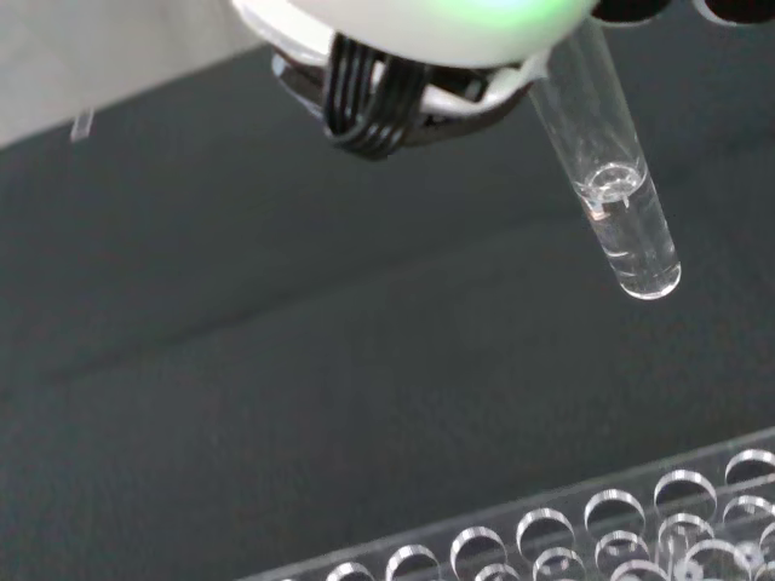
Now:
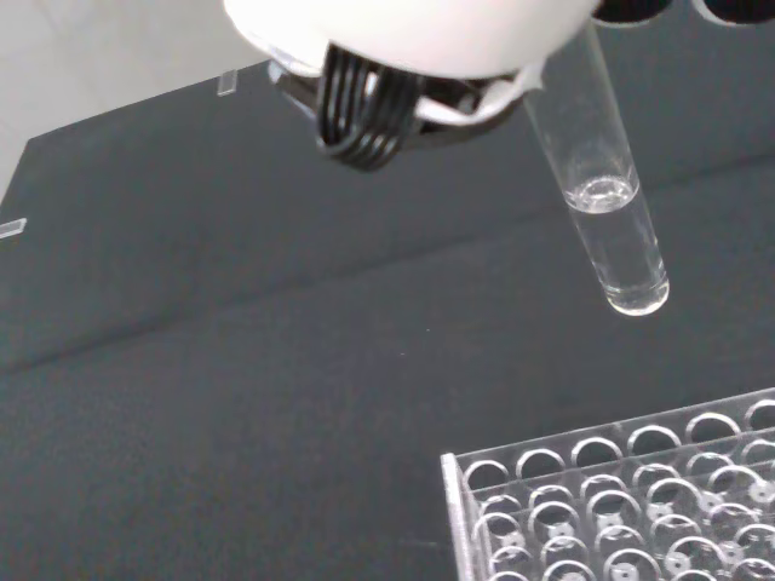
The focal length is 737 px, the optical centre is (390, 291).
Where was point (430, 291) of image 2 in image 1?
[254, 359]
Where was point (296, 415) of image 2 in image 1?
[93, 516]
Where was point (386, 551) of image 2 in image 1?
out of view
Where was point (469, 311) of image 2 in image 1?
[291, 382]
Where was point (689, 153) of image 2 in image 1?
[531, 191]
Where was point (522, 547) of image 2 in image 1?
out of view
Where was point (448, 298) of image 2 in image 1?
[272, 367]
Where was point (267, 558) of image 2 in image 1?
out of view
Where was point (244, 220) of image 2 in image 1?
[72, 283]
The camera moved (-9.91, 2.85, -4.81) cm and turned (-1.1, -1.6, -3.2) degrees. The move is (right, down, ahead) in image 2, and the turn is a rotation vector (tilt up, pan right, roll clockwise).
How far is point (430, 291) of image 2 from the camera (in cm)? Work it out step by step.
Match in image 1: (254, 359)
Lens distortion: small
With the camera's turn undone = (254, 359) rotated by (1.1, 1.6, 3.2) degrees = (272, 337)
Parallax in x = 272 - 430 = -158 px
Pixels from centre = 272 - 390 = -118 px
Depth = (focal length · move right - pixels from centre · move ahead) / parallax = (737 · (-9.91) - (-118) · (-4.81)) / (-158) = (-7303.67 - 567.58) / (-158) = -7871.25 / (-158) = 49.8 cm
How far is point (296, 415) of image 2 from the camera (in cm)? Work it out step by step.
Match in image 1: (93, 516)
Lens distortion: small
With the camera's turn undone = (93, 516) rotated by (1.1, 1.6, 3.2) degrees = (107, 482)
Parallax in x = 107 - 296 = -189 px
Pixels from centre = 107 - 390 = -283 px
Depth = (focal length · move right - pixels from centre · move ahead) / parallax = (737 · (-9.91) - (-283) · (-4.81)) / (-189) = (-7303.67 - 1361.23) / (-189) = -8664.9 / (-189) = 45.8 cm
